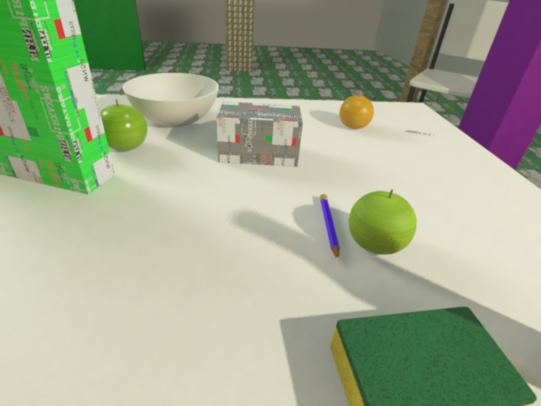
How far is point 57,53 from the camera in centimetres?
34.7

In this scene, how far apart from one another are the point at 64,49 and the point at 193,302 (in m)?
0.295

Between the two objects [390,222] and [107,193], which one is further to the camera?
[107,193]

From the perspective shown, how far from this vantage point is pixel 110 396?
0.780ft

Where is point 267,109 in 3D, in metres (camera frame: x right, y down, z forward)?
(-0.005, -0.142, 0.514)

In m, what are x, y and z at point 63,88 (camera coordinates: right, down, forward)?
(-0.223, -0.123, 0.362)

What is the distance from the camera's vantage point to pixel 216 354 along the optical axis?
10.53 inches

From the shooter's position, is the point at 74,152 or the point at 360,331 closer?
the point at 360,331

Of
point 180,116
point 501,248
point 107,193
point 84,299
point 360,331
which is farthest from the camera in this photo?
point 180,116

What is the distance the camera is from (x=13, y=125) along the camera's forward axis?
0.400m

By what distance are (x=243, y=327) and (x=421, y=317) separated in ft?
0.476

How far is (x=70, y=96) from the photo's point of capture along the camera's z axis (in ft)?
1.227

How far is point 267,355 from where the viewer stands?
0.270m

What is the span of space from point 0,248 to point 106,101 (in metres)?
0.443

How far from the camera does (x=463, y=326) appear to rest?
261 millimetres

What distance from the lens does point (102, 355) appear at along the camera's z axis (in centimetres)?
26.2

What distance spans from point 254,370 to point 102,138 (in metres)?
0.343

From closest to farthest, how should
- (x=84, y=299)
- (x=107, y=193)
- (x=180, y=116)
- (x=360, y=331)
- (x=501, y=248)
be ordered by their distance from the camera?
(x=360, y=331), (x=84, y=299), (x=501, y=248), (x=107, y=193), (x=180, y=116)

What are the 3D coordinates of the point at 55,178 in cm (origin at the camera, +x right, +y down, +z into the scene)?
(-27.6, -3.1, 43.2)

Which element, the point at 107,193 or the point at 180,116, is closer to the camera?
the point at 107,193

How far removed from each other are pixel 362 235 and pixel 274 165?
216mm

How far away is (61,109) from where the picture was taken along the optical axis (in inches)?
14.48

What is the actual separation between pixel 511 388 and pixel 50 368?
0.325m
